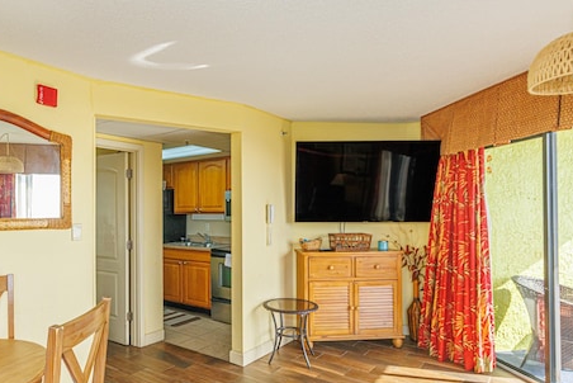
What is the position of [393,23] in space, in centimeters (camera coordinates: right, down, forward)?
(53, -85, 203)

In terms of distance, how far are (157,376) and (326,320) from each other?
1.64 meters

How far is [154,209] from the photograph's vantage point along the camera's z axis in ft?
12.4

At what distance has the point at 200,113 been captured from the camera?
10.2 ft

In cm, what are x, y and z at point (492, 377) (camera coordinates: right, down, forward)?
(166, 152, 309)

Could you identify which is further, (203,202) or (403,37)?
(203,202)

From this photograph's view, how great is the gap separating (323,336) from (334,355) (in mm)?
193

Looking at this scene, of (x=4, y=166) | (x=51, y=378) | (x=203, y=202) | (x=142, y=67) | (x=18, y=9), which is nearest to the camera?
(x=51, y=378)

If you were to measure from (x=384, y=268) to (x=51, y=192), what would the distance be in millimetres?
2983

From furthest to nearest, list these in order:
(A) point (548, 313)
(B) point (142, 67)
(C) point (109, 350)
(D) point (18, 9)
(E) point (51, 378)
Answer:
(C) point (109, 350) > (A) point (548, 313) > (B) point (142, 67) > (D) point (18, 9) > (E) point (51, 378)

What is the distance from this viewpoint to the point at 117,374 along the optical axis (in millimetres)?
2865

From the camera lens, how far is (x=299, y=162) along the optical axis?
3773mm

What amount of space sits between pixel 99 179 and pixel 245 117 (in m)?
1.79

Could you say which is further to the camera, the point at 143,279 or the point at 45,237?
the point at 143,279

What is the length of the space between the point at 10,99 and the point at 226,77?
54.3 inches

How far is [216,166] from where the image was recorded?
17.0 feet

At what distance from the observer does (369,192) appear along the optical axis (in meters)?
3.82

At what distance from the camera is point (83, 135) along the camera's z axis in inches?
96.8

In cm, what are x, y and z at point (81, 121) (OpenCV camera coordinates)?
(-143, -49, 247)

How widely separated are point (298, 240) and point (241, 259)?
3.12 feet

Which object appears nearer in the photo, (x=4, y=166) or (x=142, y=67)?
(x=4, y=166)

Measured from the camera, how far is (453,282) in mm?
3455

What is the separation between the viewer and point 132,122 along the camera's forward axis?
2.81m
